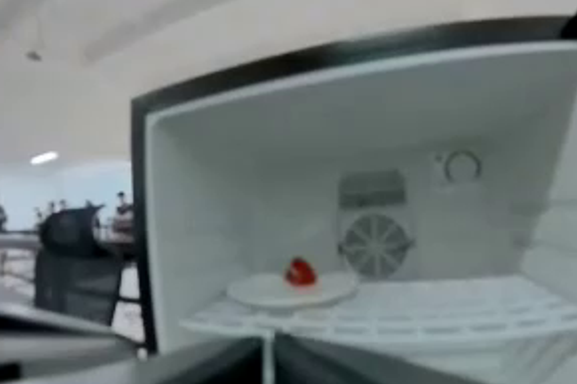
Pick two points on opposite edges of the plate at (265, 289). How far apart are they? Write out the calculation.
True size: about 14.3 cm
Opposite edges: (227, 291), (355, 291)
Size in the image = 355 - 227 = 128 px
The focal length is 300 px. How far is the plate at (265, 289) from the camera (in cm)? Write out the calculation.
Depth = focal length * true size / size in the image = 300 * 14.3 / 128 = 33.5 cm
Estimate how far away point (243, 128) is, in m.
0.293
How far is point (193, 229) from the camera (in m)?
0.312
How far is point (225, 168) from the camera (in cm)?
36.8
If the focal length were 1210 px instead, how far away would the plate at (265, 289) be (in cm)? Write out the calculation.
Depth = focal length * true size / size in the image = 1210 * 14.3 / 128 = 135.2 cm
